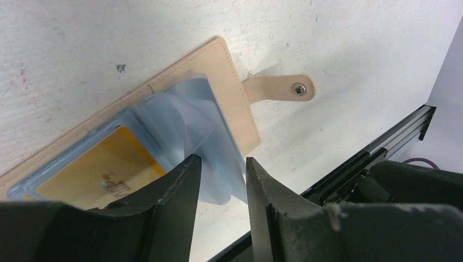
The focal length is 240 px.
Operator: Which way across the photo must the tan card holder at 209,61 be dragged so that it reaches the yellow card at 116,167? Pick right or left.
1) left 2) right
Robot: 1
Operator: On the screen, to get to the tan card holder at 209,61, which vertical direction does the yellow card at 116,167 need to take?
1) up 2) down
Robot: 1
